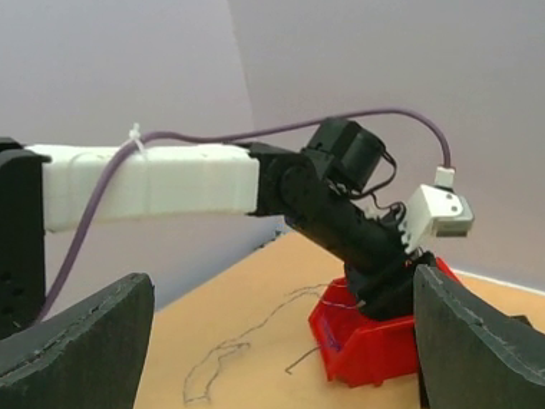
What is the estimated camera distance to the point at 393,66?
75.2cm

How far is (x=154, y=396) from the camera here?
0.673 metres

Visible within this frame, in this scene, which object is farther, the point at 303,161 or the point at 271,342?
the point at 271,342

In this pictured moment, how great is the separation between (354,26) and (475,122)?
210mm

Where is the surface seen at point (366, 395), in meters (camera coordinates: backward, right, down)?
(-0.607, 0.102, 0.207)

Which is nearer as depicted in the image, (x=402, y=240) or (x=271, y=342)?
(x=402, y=240)

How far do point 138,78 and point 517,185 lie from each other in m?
0.536

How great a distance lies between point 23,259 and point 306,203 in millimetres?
234

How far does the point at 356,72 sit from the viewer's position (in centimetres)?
79.9

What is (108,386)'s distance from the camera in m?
0.115

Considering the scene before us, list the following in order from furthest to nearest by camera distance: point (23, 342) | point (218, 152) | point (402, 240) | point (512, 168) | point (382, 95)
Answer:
point (382, 95) → point (512, 168) → point (402, 240) → point (218, 152) → point (23, 342)

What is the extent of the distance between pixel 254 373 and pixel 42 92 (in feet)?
1.445

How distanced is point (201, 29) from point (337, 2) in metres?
0.225

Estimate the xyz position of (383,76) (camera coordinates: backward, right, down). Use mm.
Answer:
(-770, 152, -174)

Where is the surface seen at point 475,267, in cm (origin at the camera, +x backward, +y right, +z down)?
(-79.3, 29.0, 9.0)

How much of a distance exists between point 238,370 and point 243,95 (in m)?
0.470

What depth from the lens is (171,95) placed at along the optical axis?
2.828ft

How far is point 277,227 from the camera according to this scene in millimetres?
1068

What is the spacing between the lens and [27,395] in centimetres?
8.3

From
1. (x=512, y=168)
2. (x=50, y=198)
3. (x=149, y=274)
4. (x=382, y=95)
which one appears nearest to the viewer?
(x=50, y=198)

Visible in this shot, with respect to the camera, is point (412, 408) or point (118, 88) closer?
point (412, 408)

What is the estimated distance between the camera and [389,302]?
57.9 centimetres

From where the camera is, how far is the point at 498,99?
66.8 centimetres
